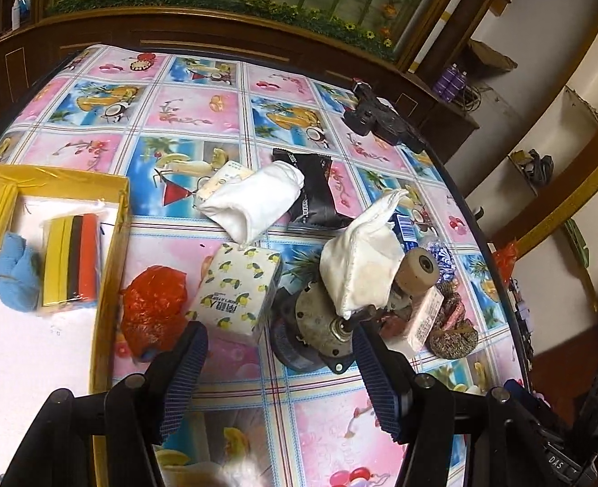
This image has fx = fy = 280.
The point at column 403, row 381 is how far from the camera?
7.4 centimeters

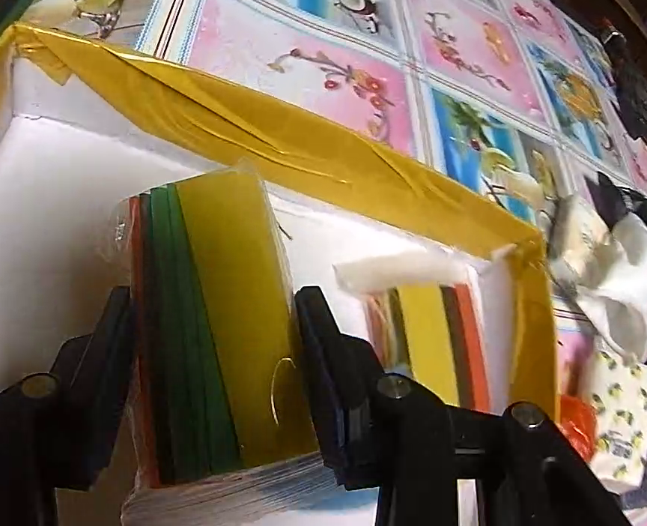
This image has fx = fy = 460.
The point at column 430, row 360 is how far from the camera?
16.6 centimeters

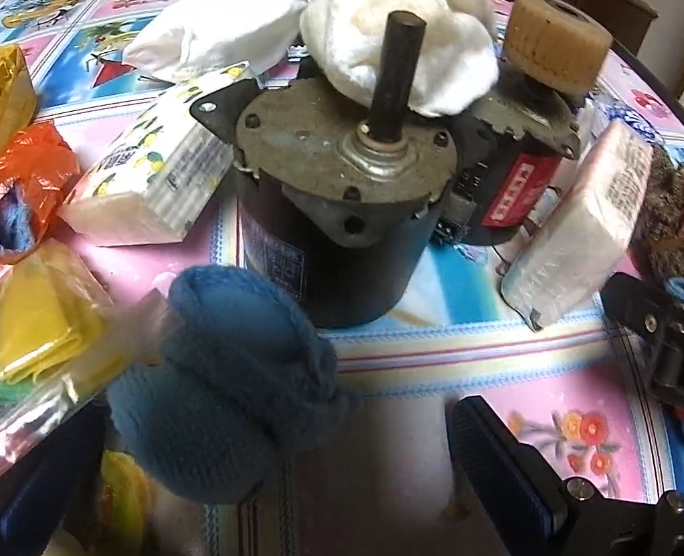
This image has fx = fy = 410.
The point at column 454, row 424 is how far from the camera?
11.1 centimeters

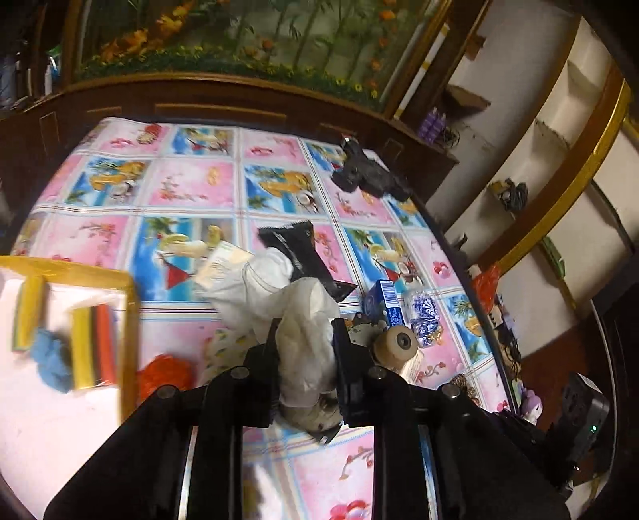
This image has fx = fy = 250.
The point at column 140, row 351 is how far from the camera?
18.3 centimeters

